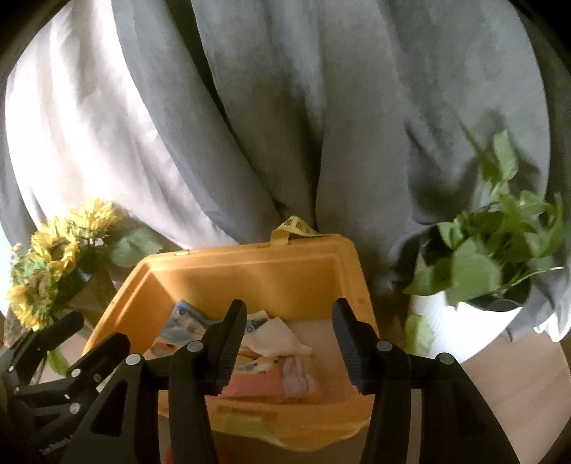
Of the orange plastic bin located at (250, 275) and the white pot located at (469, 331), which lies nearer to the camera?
the white pot
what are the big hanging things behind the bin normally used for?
covering a window
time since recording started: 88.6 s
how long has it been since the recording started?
it's been 88.6 seconds since the recording started.
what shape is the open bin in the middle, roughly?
rectangular with rounded corners
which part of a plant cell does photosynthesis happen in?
the chloroplast
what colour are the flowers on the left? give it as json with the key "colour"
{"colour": "yellow"}
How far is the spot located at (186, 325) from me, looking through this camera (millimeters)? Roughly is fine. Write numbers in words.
two hundred seventy-five millimetres
